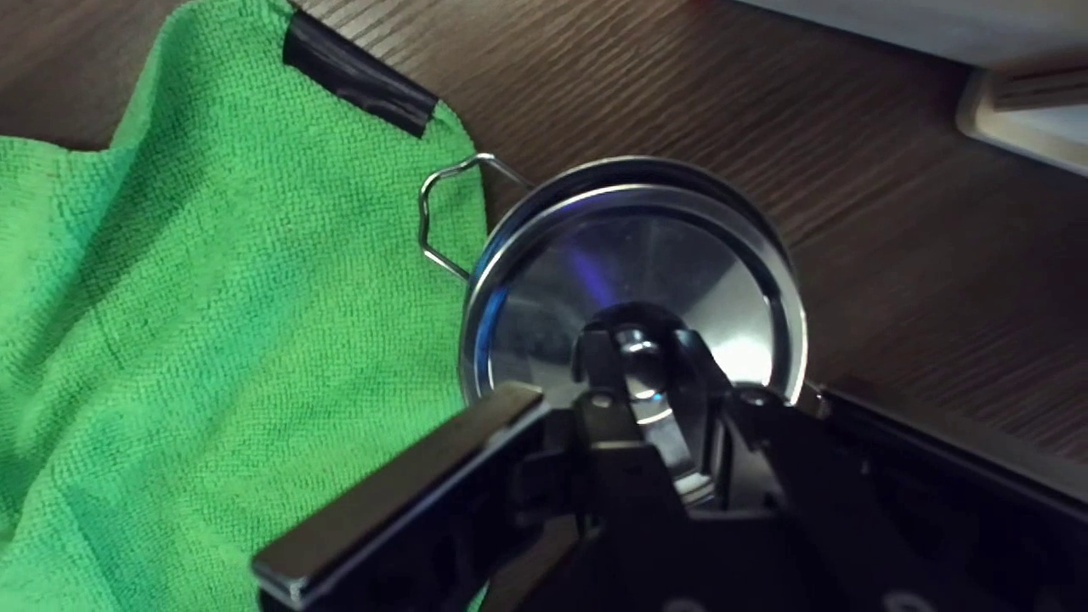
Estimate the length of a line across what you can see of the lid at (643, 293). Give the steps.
Actual span ≈ 9.8 cm
Edge pixels: (468, 297), (796, 290)
Span in the image = sqrt((796 - 468)^2 + (297 - 290)^2) = 328 px
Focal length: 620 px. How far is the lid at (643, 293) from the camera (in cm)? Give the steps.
Depth = focal length * actual span / span in the image = 620 * 9.8 / 328 = 18.5 cm
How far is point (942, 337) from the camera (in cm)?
22.2
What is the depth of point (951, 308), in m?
0.220
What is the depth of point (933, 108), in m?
0.203
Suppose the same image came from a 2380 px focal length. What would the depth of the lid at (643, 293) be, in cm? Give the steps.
Depth = focal length * actual span / span in the image = 2380 * 9.8 / 328 = 71.1 cm
